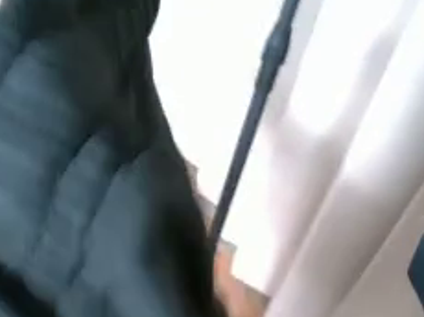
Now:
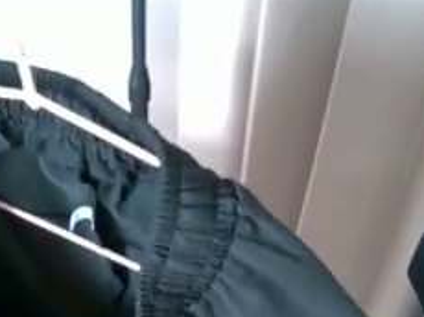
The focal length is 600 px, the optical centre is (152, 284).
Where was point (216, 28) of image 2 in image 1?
[360, 10]
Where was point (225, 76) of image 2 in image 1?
[353, 63]
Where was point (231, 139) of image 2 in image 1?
[338, 130]
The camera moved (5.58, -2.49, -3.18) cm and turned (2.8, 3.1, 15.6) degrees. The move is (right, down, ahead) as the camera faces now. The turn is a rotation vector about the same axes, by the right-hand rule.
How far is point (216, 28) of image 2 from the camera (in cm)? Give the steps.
In image 1: (360, 10)
Lens distortion: small
With the camera's turn undone = (360, 10) rotated by (-2.8, -3.1, -15.6) degrees = (247, 8)
Parallax in x = 247 - 216 = 31 px
Pixels from centre = 247 - 152 = 95 px
Depth = (focal length * move right - pixels from centre * move ahead) / parallax = (600 * 5.58 - 95 * (-3.18)) / 31 = (3348 - (-302.1)) / 31 = 3650.1 / 31 = 117.7 cm
